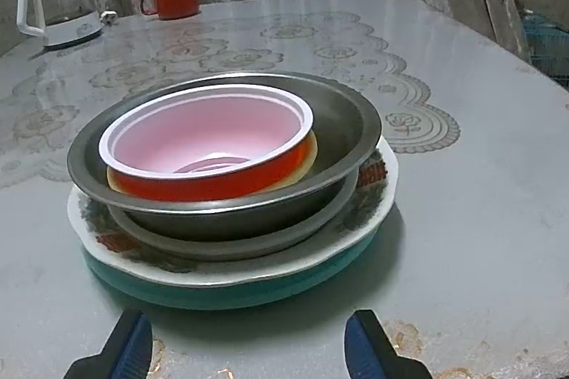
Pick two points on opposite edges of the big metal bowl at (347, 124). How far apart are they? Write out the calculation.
True span ≈ 16.1 cm
Opposite edges: (75, 184), (381, 129)
Span in the image = √((381 − 75)² + (184 − 129)²) = 311 px
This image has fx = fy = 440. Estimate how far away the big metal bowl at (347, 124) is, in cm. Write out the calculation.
Distance from the camera = focal length × true span ÷ span in the image = 440 × 16.1 ÷ 311 = 22.8 cm
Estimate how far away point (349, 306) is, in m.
0.223
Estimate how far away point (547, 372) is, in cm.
16.7
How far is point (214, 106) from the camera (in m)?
0.283
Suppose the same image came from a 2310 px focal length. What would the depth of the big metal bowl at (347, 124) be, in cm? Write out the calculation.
Distance from the camera = focal length × true span ÷ span in the image = 2310 × 16.1 ÷ 311 = 119.6 cm
